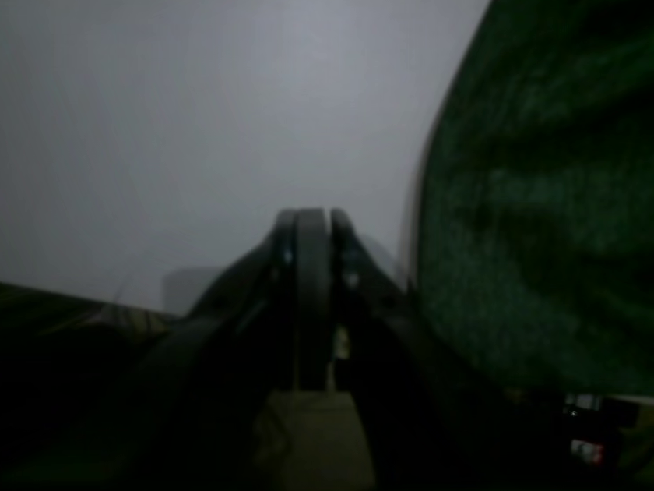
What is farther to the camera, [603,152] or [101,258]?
[101,258]

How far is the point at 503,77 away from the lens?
0.115 meters

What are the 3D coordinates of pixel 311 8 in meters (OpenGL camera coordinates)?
(-0.005, 0.069, -0.126)

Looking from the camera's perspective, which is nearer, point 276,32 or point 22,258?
point 276,32

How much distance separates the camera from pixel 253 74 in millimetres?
133

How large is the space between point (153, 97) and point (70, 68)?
3.7 cm

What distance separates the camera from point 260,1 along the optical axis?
129 millimetres

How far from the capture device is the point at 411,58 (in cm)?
12.1

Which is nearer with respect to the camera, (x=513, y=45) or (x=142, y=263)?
(x=513, y=45)

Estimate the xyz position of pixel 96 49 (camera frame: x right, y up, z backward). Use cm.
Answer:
(-8.1, 6.8, -14.6)

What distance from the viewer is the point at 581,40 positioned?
4.29 inches

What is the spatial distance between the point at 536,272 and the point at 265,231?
8.1cm

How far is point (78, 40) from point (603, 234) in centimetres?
17.7

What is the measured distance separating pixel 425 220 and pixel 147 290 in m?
0.102

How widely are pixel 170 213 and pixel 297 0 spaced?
79mm

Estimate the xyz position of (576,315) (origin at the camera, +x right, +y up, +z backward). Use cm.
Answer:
(6.8, -1.9, -11.7)

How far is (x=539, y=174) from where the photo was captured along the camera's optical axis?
116 millimetres

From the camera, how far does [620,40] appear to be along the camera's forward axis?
0.106 m

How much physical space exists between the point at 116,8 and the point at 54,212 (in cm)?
7.8

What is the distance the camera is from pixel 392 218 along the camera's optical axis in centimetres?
12.7

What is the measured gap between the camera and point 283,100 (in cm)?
13.2
